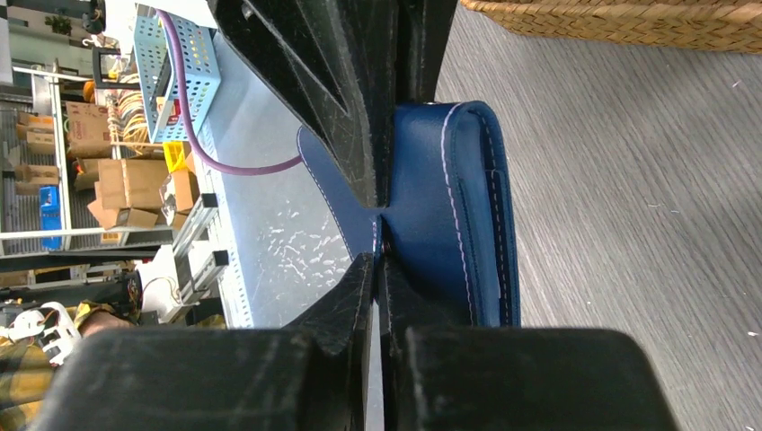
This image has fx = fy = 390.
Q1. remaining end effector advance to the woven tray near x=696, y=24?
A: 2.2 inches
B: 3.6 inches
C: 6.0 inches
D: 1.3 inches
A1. B

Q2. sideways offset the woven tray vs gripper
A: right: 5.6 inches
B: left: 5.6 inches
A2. A

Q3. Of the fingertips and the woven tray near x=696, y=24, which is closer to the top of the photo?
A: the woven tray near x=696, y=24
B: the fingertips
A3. A

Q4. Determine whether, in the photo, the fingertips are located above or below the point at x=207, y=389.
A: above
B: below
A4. A

